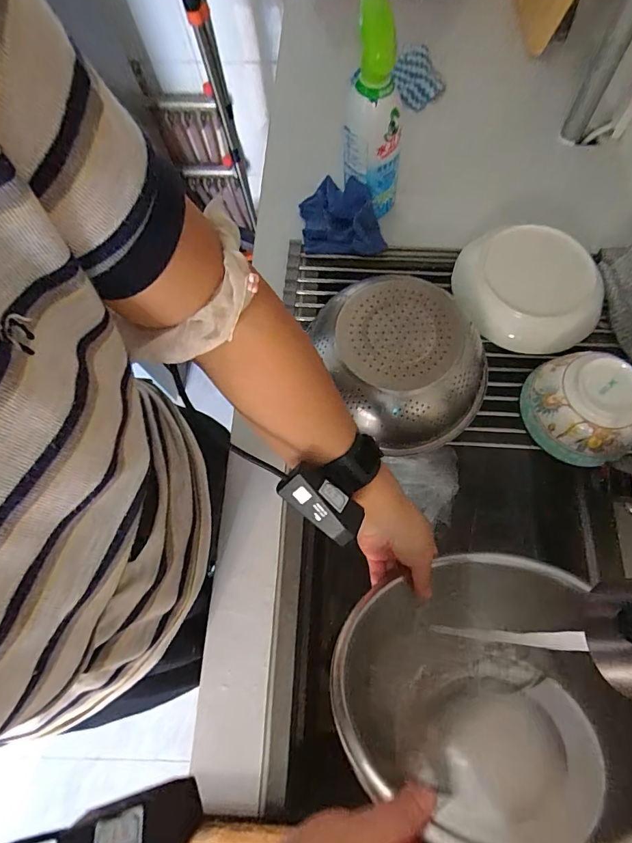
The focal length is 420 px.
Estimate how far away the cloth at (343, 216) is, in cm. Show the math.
Opposite edges: (300, 217), (377, 217)
Real size ≈ 10.7 cm
Size in the image = 377 − 300 = 77 px
Depth = focal length × real size / size in the image = 420 × 10.7 / 77 = 58.4 cm
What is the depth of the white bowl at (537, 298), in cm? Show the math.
Opposite edges: (451, 289), (604, 289)
Real size ≈ 20.1 cm
Size in the image = 604 − 451 = 153 px
Depth = focal length × real size / size in the image = 420 × 20.1 / 153 = 55.2 cm
